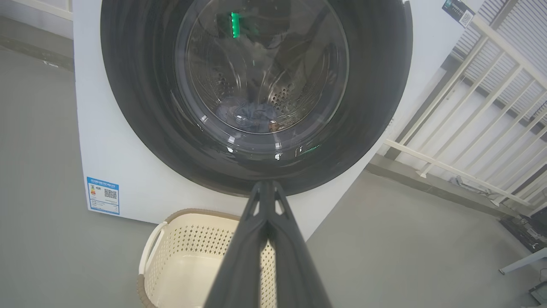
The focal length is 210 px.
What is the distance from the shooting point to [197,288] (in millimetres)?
480

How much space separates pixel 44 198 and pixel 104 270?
25.7cm

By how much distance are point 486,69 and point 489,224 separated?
1.243 meters

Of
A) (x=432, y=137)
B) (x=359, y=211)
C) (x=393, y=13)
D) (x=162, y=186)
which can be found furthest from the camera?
(x=432, y=137)

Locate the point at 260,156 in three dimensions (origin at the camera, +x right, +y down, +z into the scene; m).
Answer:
(-0.030, -0.018, 0.441)

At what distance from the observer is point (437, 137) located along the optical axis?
1.570m

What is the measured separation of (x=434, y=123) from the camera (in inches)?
59.95

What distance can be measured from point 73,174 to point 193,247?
1.339 feet

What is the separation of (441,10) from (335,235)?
2.372 ft

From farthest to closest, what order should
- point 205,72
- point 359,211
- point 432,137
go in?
point 432,137 > point 359,211 > point 205,72

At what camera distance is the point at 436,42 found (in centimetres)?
34.5

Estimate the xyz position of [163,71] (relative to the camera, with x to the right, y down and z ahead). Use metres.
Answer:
(-0.177, -0.150, 0.326)

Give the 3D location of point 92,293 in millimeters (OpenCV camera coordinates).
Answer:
(-355, 251, 385)

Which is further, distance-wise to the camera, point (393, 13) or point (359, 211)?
point (359, 211)

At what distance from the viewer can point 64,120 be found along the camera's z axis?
703mm

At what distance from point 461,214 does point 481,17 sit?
1323 millimetres

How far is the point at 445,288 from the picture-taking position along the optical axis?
80.6 cm

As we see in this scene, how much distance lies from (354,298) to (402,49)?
0.654 meters

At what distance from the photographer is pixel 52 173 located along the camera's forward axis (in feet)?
1.771

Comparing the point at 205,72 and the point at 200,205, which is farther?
the point at 200,205

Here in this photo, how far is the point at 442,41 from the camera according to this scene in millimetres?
345

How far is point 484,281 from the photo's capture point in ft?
3.143

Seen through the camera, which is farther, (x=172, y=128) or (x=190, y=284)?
(x=190, y=284)
